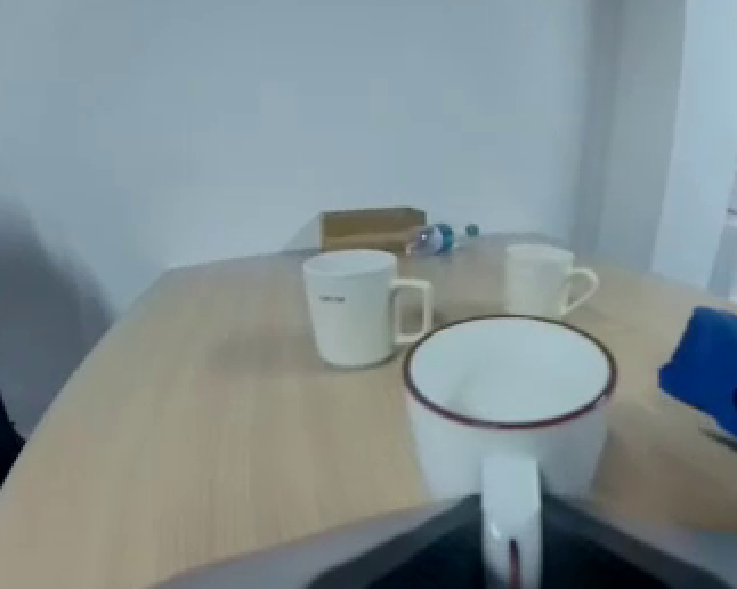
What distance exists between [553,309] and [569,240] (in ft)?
2.62

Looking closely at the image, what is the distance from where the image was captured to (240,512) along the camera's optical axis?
204 mm

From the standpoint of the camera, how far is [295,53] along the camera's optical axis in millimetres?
704

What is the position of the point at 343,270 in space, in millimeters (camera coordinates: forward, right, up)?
(364, -26, 24)

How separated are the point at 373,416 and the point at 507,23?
39.43 inches

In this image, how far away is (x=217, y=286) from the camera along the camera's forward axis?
2.113ft

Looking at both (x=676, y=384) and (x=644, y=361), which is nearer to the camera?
(x=676, y=384)

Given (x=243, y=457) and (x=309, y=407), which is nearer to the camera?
(x=243, y=457)

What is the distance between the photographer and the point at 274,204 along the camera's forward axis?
810 mm

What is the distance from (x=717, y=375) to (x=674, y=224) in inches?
39.31

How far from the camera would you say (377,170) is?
2.726 feet

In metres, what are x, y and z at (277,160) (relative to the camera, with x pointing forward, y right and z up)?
(0.779, -0.210, 0.293)

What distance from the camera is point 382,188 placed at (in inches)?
33.36

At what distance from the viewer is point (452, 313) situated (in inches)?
17.53

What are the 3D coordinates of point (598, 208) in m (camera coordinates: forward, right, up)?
(0.985, 0.764, 0.319)

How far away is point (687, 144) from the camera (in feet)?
2.29

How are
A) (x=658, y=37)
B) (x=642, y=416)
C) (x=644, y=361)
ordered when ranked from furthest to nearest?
1. (x=658, y=37)
2. (x=644, y=361)
3. (x=642, y=416)

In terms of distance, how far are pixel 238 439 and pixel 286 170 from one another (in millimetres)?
653

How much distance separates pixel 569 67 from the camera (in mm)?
804

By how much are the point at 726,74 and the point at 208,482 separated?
5.162 feet

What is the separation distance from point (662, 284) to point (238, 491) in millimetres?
724

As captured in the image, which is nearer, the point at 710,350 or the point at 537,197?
the point at 710,350

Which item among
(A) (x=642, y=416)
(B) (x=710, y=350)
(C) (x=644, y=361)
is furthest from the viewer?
(C) (x=644, y=361)
